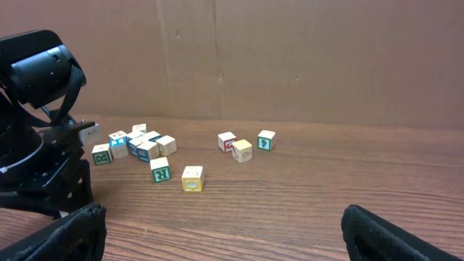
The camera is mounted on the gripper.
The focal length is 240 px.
1. How wide should I open the fingers to get around the white cube at (x=167, y=141)?
about 3.5 cm
2. What's the distance from my viewpoint to the white cube at (x=167, y=141)?
about 48.5 cm
